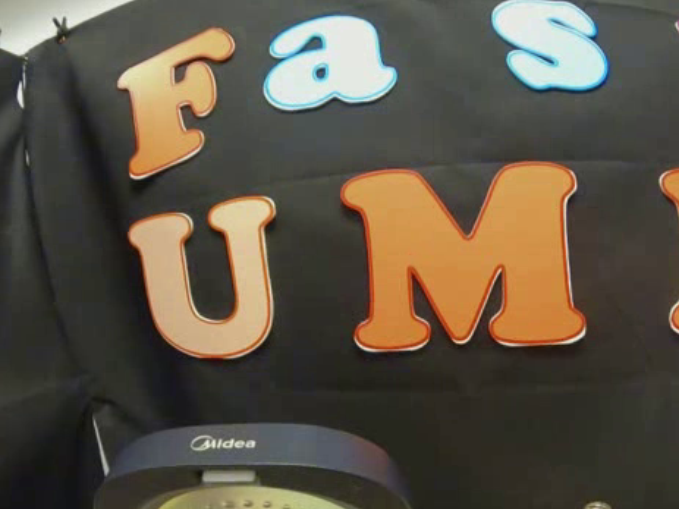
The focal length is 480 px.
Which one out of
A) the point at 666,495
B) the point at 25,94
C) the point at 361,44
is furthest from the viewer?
the point at 25,94

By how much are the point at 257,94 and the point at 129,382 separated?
70.6 centimetres

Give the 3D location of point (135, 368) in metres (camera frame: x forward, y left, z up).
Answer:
(0.886, 0.427, -0.260)

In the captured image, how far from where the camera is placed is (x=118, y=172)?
33.91 inches

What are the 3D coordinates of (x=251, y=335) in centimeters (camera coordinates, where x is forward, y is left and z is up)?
(74.1, 14.3, -14.7)

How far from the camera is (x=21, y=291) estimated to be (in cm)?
80.2

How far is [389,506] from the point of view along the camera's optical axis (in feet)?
0.750

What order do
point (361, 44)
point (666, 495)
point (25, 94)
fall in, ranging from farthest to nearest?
point (25, 94)
point (361, 44)
point (666, 495)

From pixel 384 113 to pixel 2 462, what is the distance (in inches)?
37.11

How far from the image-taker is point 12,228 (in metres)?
0.828

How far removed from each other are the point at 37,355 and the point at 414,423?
742 mm

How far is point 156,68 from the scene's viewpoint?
88.2 centimetres

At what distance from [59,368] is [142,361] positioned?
19.1 cm

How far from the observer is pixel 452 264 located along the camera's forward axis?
66.5 cm

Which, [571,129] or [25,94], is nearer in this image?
[571,129]

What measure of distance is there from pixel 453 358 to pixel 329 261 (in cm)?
25.1

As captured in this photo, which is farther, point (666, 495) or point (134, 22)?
point (134, 22)

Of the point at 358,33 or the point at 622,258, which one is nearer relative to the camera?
the point at 622,258

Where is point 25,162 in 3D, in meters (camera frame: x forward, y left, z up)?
(0.925, 0.726, 0.294)

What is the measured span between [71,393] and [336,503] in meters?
0.836

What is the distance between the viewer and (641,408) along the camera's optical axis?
1.894ft

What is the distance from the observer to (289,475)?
0.218 m

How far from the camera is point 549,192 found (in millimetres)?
644
